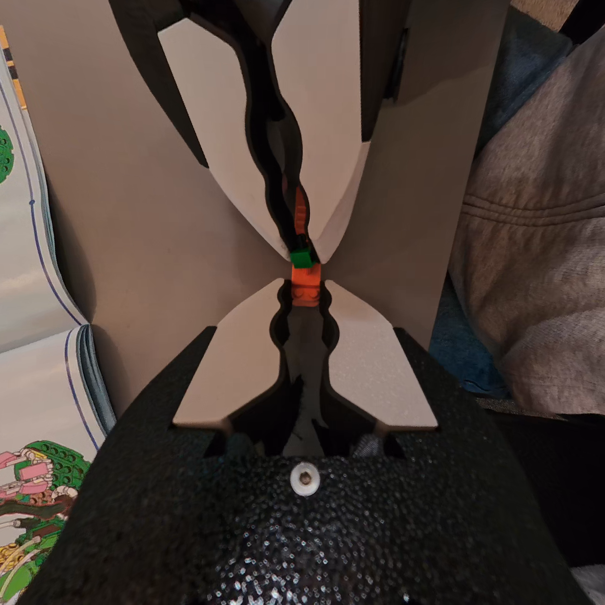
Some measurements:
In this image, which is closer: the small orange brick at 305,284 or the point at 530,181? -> The small orange brick at 305,284
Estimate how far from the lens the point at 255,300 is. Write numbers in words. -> Eleven centimetres
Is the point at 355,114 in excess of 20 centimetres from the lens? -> No
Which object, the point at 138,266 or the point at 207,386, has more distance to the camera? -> The point at 138,266
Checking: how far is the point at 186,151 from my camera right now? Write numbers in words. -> Fifteen centimetres
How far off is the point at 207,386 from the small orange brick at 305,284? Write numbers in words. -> Eight centimetres
